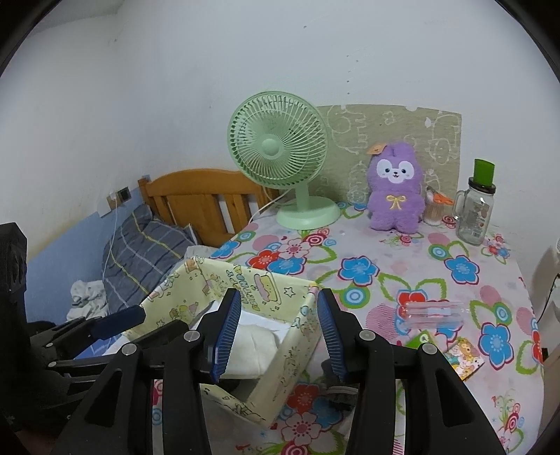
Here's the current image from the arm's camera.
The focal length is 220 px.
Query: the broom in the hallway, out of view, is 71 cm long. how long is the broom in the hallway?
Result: it's 71 cm long.
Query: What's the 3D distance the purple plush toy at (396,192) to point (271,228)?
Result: 31.5 centimeters
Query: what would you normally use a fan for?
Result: it's used to blow air around and keep people cool.
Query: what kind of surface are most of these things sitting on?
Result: they're on a table covered with a colorful flowery cloth.
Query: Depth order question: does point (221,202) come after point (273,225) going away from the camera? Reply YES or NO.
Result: YES
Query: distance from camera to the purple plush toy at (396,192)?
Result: 41.0 centimeters
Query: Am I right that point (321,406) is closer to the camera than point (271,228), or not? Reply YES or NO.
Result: YES
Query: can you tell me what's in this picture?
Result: a flowery table holds an open box, a pale green fan, a purple plush toy and a bottle with a green lid, with black gripper parts in the foreground.
